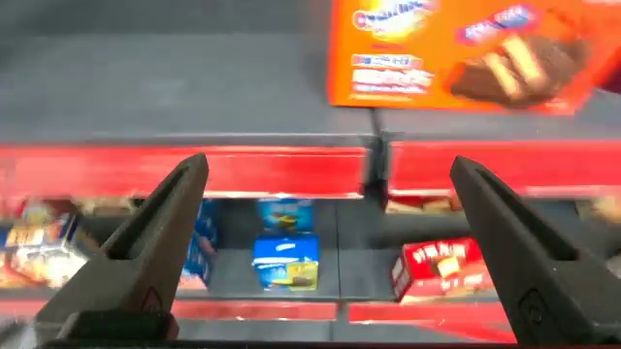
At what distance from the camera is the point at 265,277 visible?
0.512m

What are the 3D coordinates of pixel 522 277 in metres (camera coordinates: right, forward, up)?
(0.056, 0.083, -0.027)

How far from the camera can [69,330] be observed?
58mm

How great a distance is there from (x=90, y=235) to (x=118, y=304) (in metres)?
0.553

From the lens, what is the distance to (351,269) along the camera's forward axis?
0.577 metres

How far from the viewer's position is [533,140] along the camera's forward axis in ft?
0.702

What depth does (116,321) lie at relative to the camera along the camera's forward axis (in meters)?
0.060

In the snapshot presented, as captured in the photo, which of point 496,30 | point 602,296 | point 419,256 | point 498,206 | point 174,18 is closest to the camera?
point 602,296

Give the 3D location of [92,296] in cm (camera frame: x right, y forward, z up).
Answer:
(-4.5, 6.6, -2.6)

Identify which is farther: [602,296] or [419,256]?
[419,256]

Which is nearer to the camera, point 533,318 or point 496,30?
point 533,318

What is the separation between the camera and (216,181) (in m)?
0.235

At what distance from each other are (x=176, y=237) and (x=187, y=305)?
538mm

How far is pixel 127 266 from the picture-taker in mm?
73

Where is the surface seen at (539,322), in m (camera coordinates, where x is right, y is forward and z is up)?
(0.056, 0.077, -0.036)

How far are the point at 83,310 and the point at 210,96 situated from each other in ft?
0.692

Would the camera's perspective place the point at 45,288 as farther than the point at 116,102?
Yes

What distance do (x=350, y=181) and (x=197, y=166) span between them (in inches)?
5.41

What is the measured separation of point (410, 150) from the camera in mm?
218

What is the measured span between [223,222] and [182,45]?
406mm

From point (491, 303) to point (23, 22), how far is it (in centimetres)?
74.9

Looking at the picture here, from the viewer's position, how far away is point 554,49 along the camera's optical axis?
19.1cm

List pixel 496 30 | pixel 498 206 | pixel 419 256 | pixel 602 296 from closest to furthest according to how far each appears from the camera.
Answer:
pixel 602 296 → pixel 498 206 → pixel 496 30 → pixel 419 256
